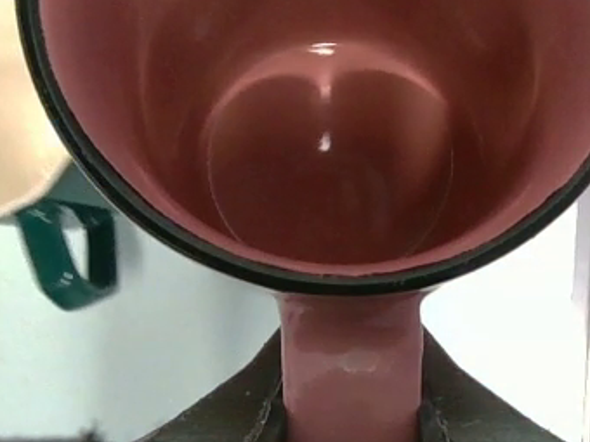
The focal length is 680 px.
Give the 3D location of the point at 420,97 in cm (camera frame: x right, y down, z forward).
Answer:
(2.9, -2.8, 15.6)

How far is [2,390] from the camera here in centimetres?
34.7

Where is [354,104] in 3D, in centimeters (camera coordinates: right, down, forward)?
(1.4, -2.7, 15.9)

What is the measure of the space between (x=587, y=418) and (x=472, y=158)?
0.23 m

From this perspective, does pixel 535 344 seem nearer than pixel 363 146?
No

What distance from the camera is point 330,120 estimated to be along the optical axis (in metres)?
0.16

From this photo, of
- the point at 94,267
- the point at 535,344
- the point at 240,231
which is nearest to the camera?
the point at 240,231

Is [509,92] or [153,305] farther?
[153,305]

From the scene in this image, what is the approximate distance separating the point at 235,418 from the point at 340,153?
0.278 ft

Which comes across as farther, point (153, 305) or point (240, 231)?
point (153, 305)

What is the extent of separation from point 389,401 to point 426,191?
0.236 ft

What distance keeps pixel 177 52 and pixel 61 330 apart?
0.811 feet

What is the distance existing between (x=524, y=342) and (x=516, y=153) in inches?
8.62

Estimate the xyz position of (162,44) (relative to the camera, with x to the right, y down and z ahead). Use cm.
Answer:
(-2.4, -3.2, 12.8)

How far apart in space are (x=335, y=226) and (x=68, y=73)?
0.08 meters

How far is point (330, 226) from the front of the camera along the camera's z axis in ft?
0.51

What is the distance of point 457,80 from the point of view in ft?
0.48

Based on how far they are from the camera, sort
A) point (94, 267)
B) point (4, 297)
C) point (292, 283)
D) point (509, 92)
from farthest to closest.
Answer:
point (4, 297), point (94, 267), point (509, 92), point (292, 283)

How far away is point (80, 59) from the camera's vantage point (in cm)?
9.8

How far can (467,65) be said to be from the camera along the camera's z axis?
0.14 metres

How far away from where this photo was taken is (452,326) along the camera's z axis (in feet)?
1.07

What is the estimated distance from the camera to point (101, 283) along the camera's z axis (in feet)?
0.93

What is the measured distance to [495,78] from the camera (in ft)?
0.44
